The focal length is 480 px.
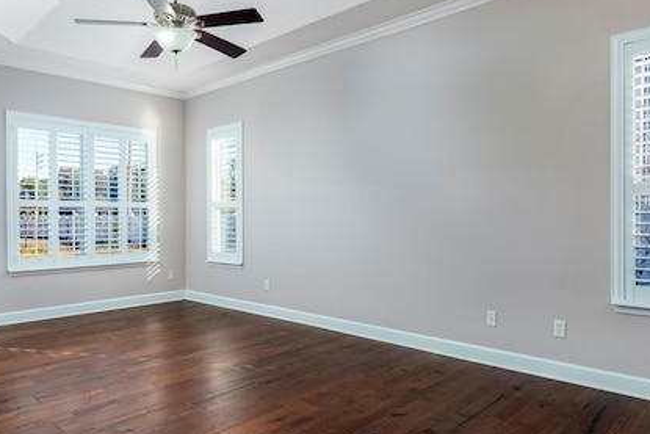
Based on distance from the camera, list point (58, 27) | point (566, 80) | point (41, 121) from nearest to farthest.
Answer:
point (566, 80) → point (58, 27) → point (41, 121)

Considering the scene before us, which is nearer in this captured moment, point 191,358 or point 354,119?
point 191,358

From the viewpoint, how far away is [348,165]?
504cm

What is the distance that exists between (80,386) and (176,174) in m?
3.96

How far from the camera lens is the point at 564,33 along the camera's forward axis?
3.75 meters

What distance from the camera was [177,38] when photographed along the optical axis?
3.18m

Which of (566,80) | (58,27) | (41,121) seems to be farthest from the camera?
(41,121)

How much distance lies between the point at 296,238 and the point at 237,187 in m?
1.23

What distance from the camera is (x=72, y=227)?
5.69 meters

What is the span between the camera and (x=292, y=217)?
5581mm

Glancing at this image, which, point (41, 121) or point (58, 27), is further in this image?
point (41, 121)

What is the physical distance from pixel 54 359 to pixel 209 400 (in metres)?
1.76

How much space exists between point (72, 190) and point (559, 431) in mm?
5510

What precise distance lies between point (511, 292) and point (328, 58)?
9.87ft

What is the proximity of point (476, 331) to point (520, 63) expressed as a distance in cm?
221

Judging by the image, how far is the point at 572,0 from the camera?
3.73m

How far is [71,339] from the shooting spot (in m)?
4.58

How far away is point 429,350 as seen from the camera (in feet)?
14.5

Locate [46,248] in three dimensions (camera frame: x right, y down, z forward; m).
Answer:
(-3.39, 0.38, 5.46)

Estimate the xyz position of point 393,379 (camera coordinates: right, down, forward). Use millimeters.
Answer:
(510, 1243, 3669)

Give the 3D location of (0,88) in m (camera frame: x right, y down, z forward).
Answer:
(-3.69, -1.46, 5.10)

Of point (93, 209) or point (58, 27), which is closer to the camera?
point (58, 27)

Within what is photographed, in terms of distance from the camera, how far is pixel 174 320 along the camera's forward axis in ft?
18.0
